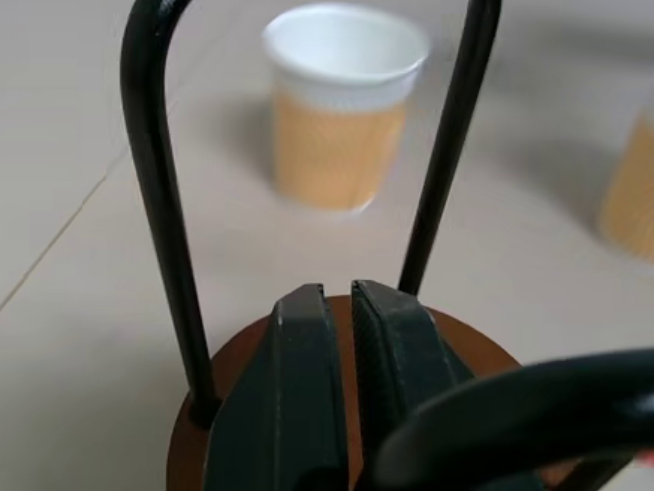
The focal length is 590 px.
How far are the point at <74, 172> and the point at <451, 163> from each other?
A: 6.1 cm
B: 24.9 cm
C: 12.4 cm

B

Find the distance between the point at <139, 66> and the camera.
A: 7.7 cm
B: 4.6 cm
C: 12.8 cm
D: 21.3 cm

A

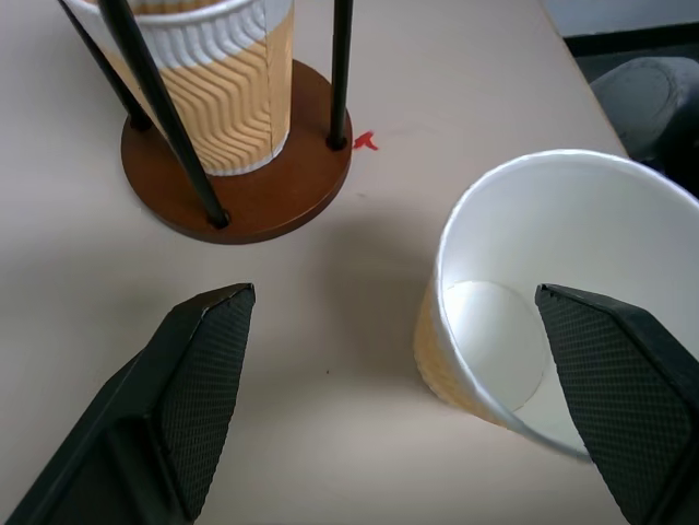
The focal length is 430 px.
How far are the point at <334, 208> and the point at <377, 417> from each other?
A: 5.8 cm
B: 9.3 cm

B

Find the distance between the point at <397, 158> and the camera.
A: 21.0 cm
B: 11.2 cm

A

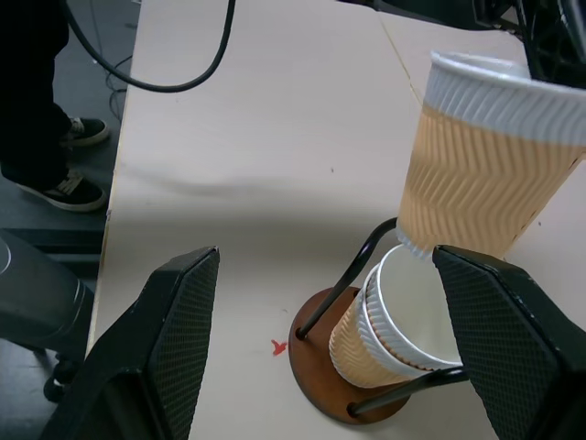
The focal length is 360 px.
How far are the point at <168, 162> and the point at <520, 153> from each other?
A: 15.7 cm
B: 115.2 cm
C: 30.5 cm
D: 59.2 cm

C

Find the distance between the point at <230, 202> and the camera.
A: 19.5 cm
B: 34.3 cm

B

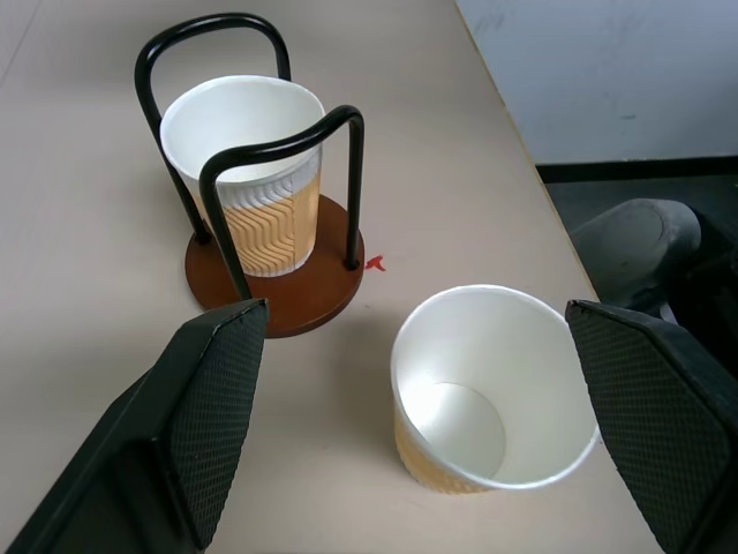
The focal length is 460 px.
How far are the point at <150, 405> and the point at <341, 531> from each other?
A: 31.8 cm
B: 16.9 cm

B

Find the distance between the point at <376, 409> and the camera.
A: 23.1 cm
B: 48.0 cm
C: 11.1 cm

A

